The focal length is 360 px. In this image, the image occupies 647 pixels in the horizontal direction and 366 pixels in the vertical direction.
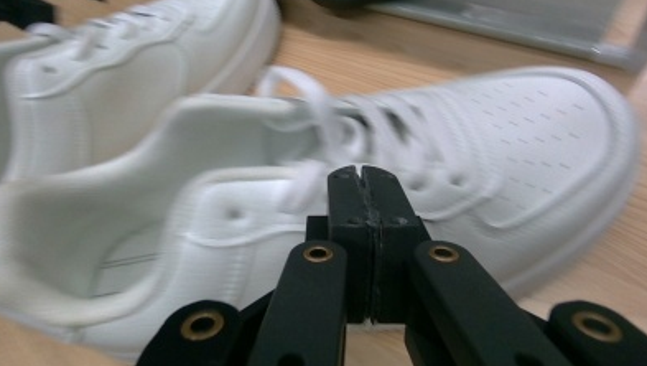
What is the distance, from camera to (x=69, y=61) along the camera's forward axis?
0.19 metres

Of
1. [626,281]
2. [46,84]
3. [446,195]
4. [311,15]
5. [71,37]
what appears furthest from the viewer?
[311,15]

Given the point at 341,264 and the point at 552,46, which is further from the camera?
the point at 552,46

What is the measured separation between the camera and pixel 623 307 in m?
0.16

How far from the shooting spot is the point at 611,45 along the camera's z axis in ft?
0.70

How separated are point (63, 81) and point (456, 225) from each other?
206 millimetres

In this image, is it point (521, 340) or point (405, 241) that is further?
point (405, 241)

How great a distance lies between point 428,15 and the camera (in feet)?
0.88

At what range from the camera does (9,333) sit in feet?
0.75

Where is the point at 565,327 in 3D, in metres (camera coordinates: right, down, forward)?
(0.037, 0.022, 0.054)

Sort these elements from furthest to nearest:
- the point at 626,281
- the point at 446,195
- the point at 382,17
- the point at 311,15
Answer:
the point at 311,15 → the point at 382,17 → the point at 626,281 → the point at 446,195

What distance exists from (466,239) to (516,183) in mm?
26

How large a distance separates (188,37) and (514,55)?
0.717ft

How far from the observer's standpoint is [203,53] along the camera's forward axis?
242 millimetres

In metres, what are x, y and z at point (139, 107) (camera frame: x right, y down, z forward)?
(-0.114, -0.047, 0.223)

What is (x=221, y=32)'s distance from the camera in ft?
0.82

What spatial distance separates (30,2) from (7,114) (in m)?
0.07

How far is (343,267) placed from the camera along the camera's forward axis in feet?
0.22

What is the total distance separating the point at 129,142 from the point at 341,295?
0.692 feet

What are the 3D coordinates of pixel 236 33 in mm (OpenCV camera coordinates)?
(-63, -107, 256)

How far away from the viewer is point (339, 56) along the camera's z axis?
0.913 feet

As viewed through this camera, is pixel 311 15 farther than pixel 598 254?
Yes
